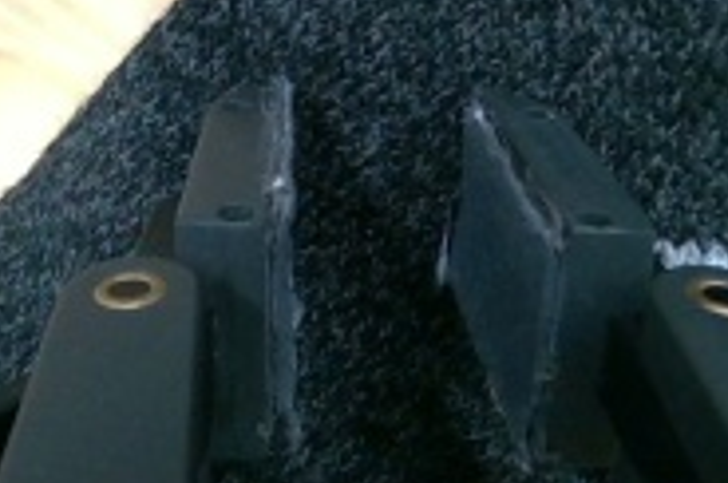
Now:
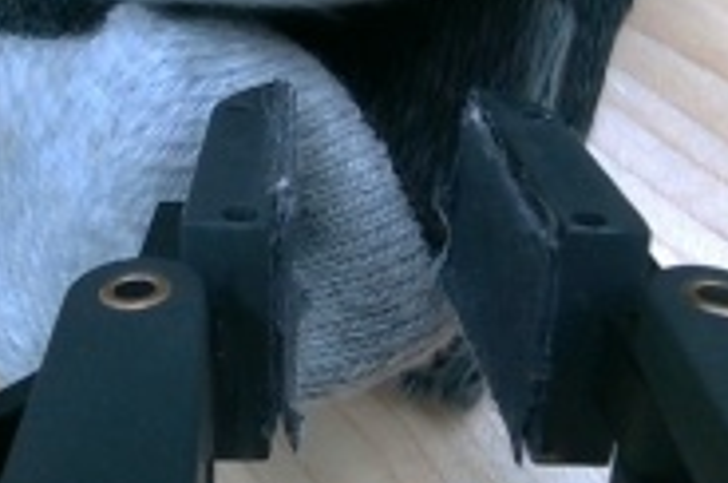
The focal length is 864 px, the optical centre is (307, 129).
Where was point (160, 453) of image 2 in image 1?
on the gripper
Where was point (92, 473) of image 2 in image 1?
on the gripper
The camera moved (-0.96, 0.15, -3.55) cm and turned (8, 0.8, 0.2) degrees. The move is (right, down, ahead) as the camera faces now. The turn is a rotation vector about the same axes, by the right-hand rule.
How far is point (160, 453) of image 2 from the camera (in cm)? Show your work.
Same point in image 1: it moves with the camera, so can't triangulate
Estimated depth ≈ 5.5 cm
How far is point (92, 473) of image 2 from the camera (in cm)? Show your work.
Same point in image 1: it moves with the camera, so can't triangulate
Estimated depth ≈ 5.3 cm
